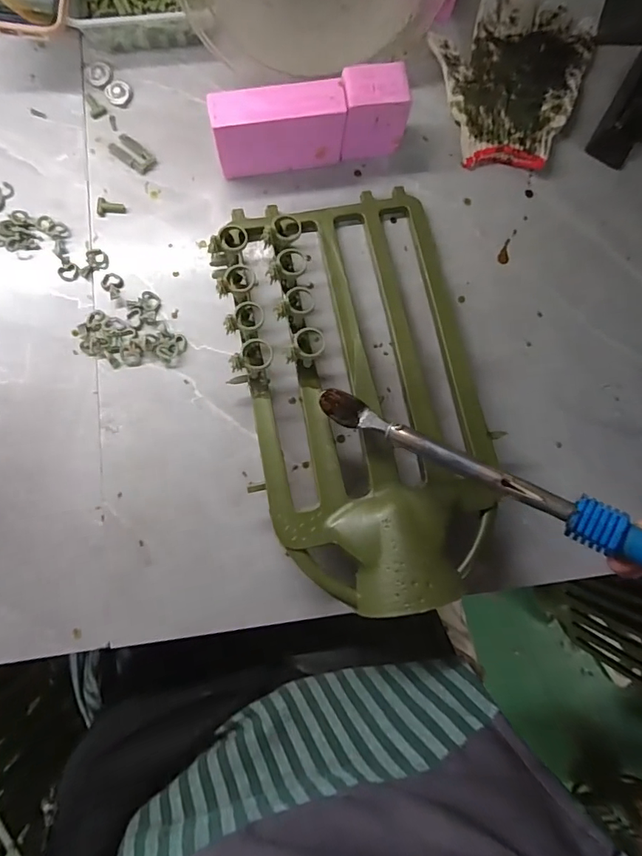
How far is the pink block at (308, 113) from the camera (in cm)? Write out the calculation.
Opposite edges: (213, 138), (410, 104)
Physical size: about 17.3 cm
Size in the image = sqrt((410 - 213)^2 + (138 - 104)^2) = 200 px
Focal length: about 470 px
Depth = focal length * physical size / size in the image = 470 * 17.3 / 200 = 40.7 cm
